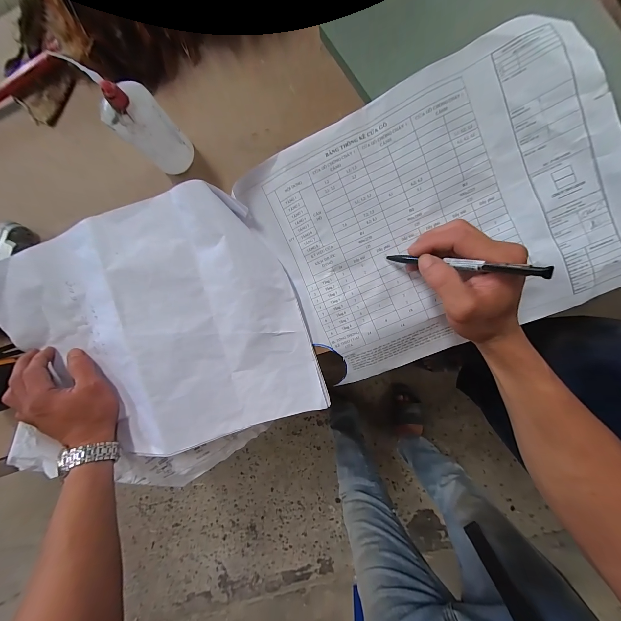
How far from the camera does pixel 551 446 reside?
254 millimetres

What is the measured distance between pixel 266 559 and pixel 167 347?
1.43m

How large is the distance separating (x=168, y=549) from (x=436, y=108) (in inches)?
74.23

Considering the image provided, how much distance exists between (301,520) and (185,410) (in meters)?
1.16

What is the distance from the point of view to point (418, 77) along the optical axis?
27.0cm

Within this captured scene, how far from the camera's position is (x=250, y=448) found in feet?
3.91

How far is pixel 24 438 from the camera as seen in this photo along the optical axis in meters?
0.37

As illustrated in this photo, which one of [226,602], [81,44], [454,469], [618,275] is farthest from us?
[226,602]

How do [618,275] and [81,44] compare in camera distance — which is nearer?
[618,275]

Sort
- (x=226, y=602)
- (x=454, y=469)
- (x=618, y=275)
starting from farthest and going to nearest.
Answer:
(x=226, y=602) → (x=454, y=469) → (x=618, y=275)

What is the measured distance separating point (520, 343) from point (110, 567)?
0.46 metres

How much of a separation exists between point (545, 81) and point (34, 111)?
62.6 centimetres

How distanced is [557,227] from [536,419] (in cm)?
20.2

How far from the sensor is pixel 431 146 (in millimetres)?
280

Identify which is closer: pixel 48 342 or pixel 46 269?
pixel 46 269

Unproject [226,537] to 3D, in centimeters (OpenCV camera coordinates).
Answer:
(-39.2, 105.5, 121.7)

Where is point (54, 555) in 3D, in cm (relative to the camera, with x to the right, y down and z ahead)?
(-24.3, 23.3, 24.9)

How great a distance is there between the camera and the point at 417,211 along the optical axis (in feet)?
0.98

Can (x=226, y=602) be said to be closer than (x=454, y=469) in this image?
No

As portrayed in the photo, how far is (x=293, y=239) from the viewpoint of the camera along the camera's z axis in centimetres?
32.0

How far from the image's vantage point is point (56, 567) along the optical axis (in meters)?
0.24

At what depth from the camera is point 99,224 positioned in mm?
299

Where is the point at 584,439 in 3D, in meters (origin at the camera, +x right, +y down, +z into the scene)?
(0.248, 0.117, 0.237)
